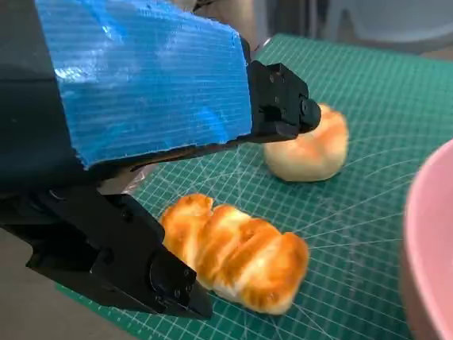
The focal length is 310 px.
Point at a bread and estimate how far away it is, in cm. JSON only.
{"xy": [240, 257], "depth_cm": 19.3}
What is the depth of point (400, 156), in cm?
29.5
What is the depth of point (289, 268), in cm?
19.2
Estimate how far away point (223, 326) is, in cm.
21.3
